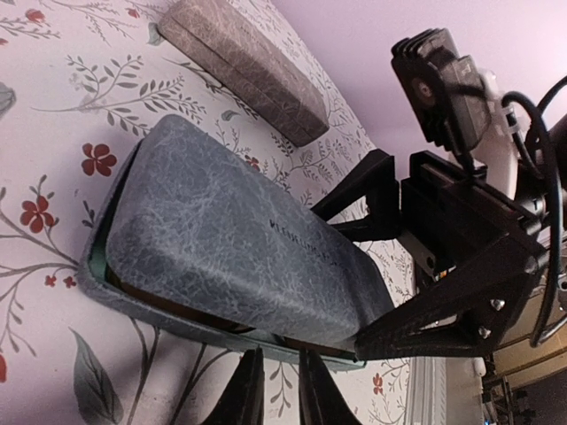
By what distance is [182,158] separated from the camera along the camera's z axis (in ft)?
0.275

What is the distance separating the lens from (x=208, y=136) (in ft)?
0.337

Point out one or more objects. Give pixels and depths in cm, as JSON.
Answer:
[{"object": "lid", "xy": [221, 230], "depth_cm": 7.9}, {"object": "brown case", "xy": [244, 62], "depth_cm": 19.5}]

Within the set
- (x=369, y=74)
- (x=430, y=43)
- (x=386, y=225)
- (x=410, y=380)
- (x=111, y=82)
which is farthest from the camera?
(x=369, y=74)

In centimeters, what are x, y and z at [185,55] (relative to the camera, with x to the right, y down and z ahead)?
(-6.7, -10.8, 18.8)

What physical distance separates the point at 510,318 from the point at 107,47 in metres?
0.241

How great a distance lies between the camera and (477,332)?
0.116 metres

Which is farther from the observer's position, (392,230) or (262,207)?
(392,230)

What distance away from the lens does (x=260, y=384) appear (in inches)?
2.79

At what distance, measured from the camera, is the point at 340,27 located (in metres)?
0.540

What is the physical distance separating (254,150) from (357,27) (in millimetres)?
498

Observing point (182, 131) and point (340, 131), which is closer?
point (182, 131)

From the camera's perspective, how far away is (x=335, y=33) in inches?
21.58

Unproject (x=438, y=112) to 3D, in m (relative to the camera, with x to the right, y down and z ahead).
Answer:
(0.071, -0.043, 0.119)

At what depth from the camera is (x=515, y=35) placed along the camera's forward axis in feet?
1.374

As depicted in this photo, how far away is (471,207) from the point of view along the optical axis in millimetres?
125

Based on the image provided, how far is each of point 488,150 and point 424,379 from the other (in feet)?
0.835
